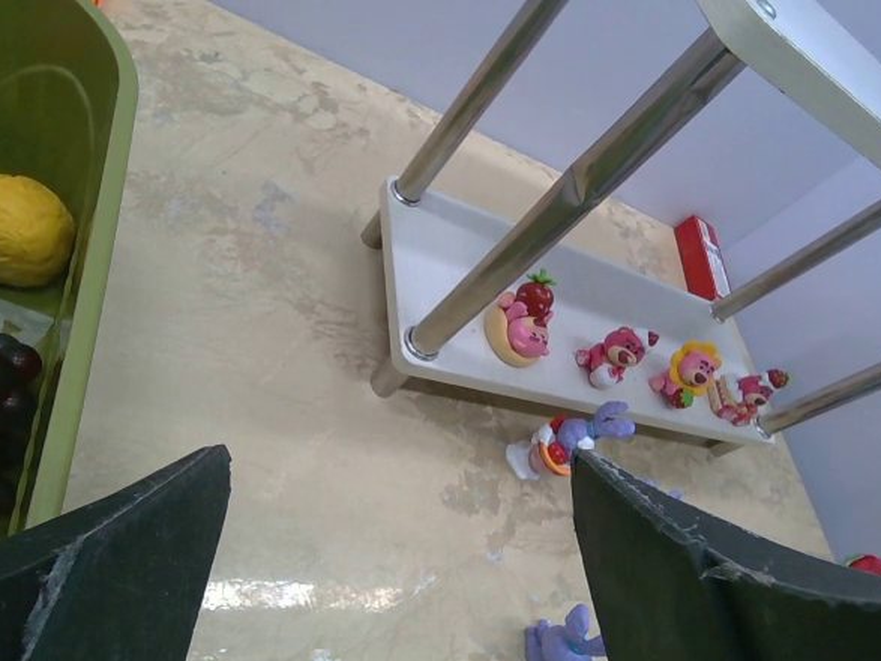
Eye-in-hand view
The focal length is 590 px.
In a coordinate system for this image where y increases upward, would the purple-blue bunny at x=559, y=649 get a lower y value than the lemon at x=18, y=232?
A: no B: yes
B
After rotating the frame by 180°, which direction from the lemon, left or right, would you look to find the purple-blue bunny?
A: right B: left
B
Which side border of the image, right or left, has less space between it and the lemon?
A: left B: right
A
